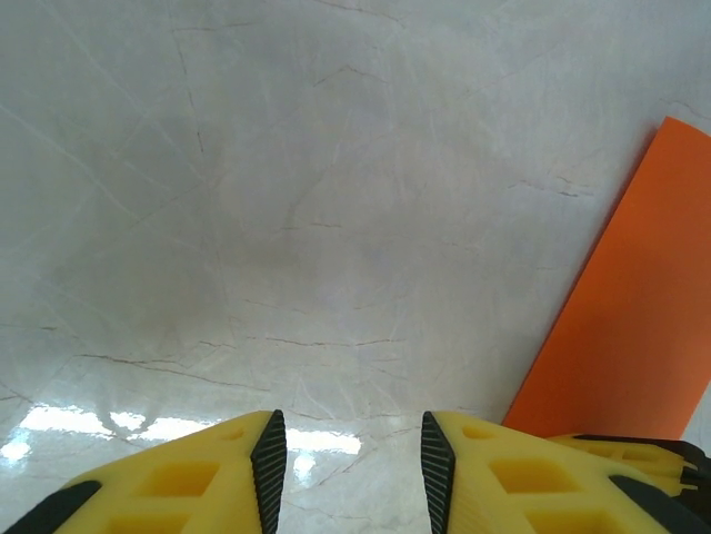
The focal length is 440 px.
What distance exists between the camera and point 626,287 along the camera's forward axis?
175 mm

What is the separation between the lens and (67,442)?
0.106 m

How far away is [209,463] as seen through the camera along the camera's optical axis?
0.069m

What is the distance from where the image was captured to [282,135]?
0.111 m

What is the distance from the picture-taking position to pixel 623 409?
19.0 cm

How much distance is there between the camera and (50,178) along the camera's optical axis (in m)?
0.094

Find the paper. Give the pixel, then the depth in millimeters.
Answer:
(633,312), 180 millimeters

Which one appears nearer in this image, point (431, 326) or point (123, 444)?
point (123, 444)

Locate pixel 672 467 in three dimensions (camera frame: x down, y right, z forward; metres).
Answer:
(0.060, 0.098, 0.131)

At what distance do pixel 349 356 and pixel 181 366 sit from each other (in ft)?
0.157

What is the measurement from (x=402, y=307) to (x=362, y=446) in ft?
0.156

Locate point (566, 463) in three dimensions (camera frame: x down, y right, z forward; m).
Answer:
(0.030, 0.034, 0.067)

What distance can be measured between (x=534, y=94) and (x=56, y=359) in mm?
155

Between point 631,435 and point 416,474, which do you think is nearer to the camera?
point 416,474

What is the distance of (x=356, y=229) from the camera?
12.5 cm

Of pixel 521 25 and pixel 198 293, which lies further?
pixel 521 25

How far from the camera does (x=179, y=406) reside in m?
0.115

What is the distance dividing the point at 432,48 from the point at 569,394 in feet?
0.461
